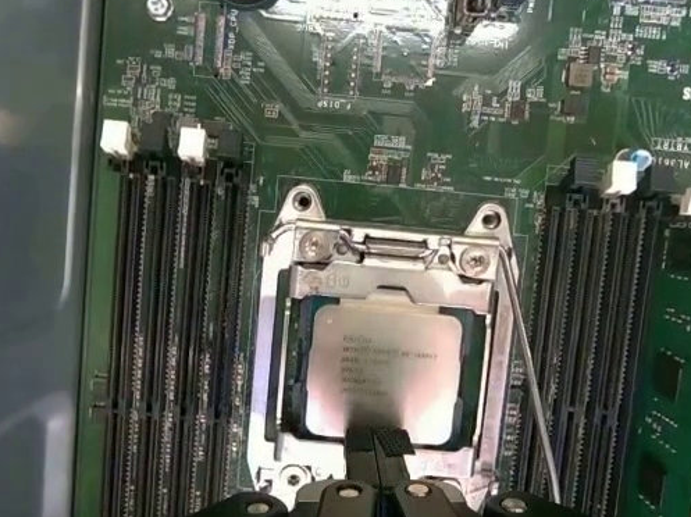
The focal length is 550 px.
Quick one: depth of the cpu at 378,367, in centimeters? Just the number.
16.2
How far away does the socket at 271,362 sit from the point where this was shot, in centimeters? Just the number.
16.7
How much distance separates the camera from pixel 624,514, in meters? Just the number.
0.169
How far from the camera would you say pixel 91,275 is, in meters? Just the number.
0.165
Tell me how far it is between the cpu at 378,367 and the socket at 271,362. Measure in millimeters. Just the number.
32
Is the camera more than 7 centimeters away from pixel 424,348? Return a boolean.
true
